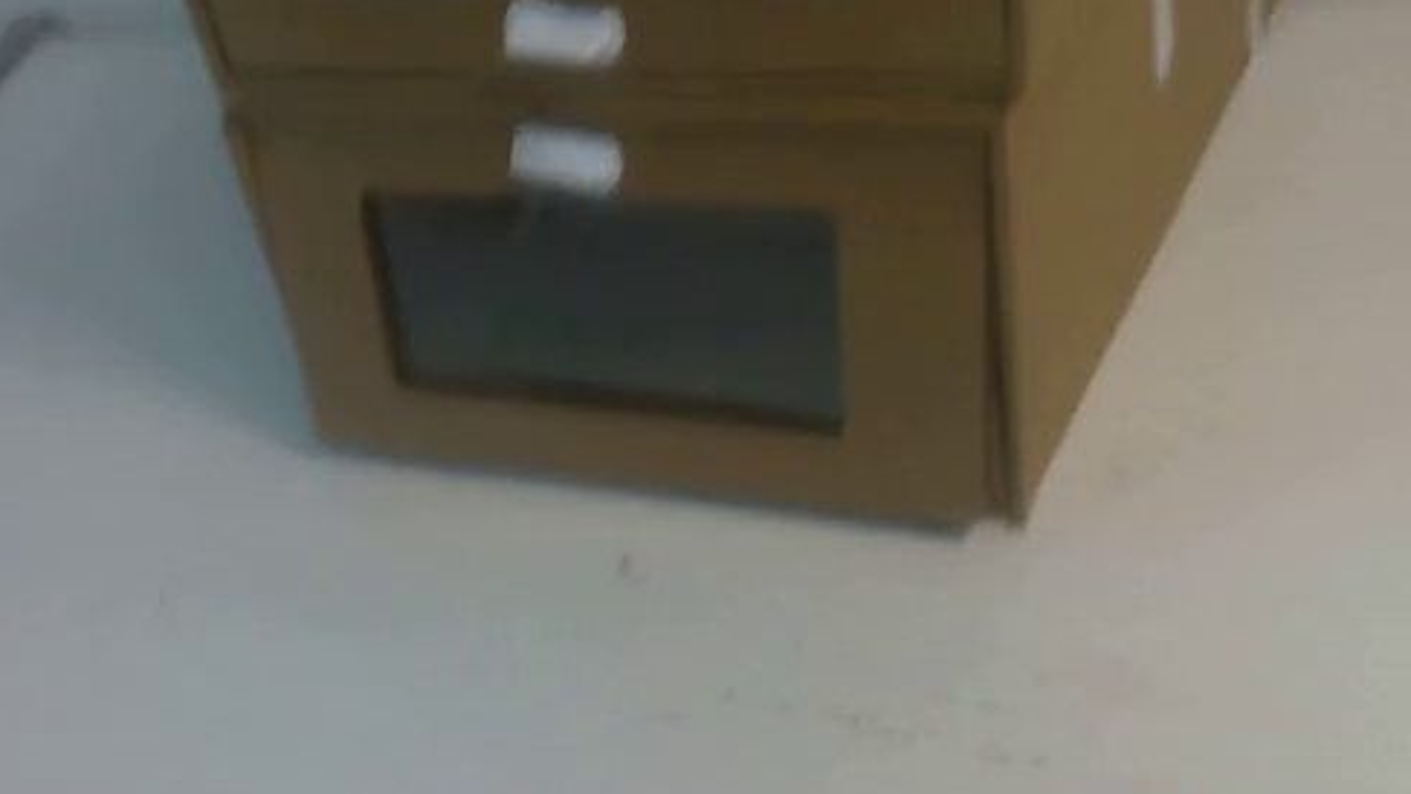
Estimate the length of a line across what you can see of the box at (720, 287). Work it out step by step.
Real size: about 31.4 cm
Opposite edges: (302, 350), (1165, 222)
Size in the image = sqrt((1165 - 302)^2 + (350 - 222)^2) = 872 px
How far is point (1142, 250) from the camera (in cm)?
62.9
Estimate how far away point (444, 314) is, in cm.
61.3
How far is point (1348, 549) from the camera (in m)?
0.52
